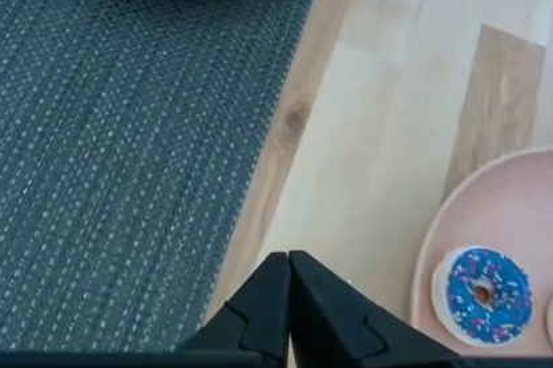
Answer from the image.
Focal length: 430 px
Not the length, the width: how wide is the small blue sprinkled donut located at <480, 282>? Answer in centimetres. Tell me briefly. Close to 4.9 cm.
